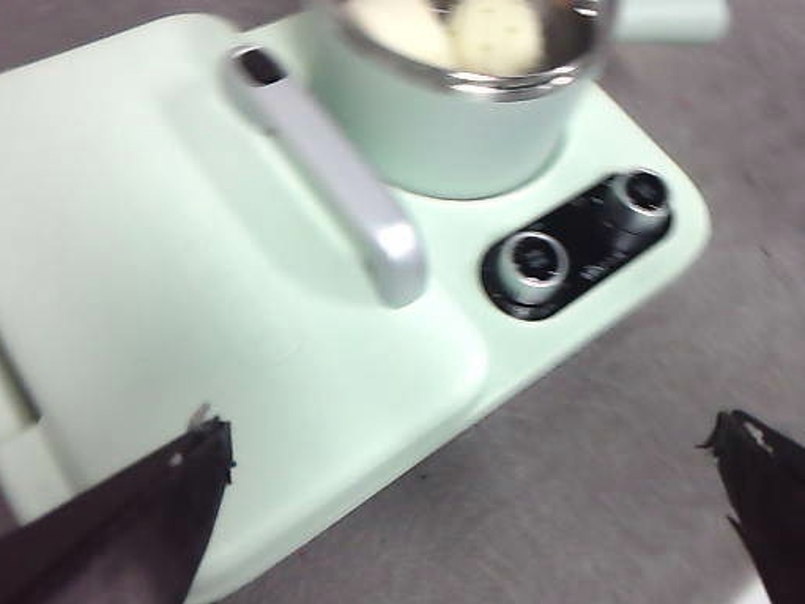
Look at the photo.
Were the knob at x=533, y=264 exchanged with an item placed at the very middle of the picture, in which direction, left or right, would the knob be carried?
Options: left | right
left

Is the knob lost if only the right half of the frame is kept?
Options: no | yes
no

